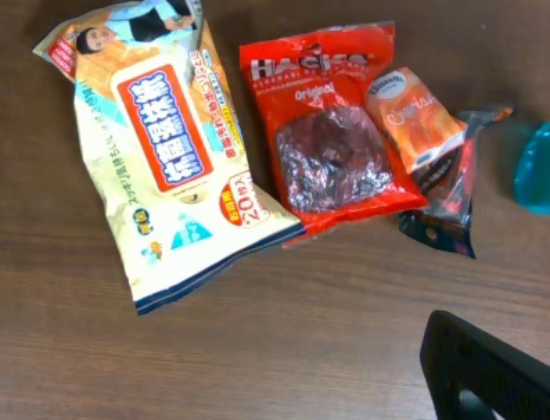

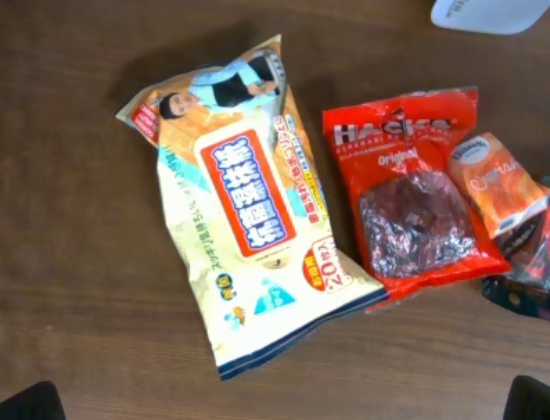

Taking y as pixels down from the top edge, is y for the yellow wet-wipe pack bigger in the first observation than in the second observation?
No.
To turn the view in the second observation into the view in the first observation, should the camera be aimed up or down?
Down.
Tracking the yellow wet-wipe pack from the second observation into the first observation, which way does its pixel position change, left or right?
Left.
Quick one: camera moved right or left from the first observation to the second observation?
Left.
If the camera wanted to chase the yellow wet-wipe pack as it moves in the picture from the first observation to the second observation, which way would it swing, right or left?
Right.
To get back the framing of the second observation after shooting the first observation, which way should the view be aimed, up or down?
Up.
